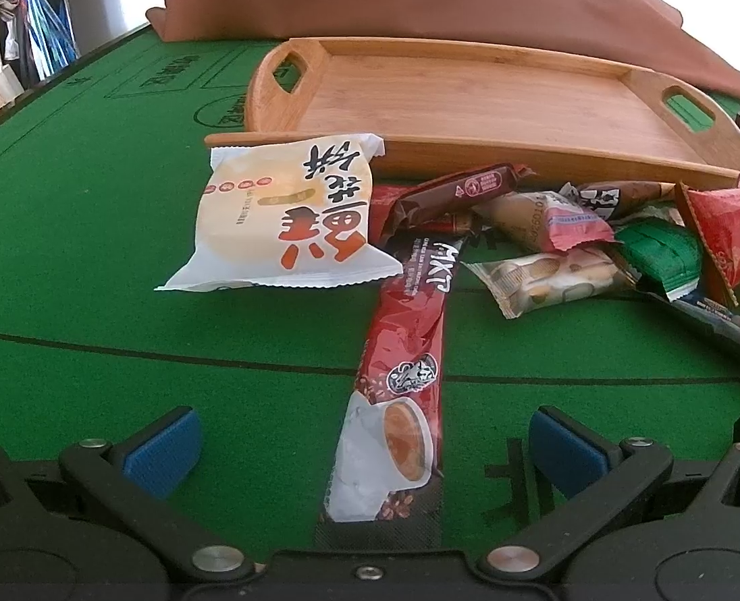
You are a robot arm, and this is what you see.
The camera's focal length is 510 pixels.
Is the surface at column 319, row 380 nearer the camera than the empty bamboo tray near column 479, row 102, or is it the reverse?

The surface at column 319, row 380.

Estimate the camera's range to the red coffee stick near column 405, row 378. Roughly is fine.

155 mm.

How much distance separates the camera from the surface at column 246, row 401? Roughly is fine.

167 mm.

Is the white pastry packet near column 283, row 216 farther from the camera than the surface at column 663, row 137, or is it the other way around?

The surface at column 663, row 137.

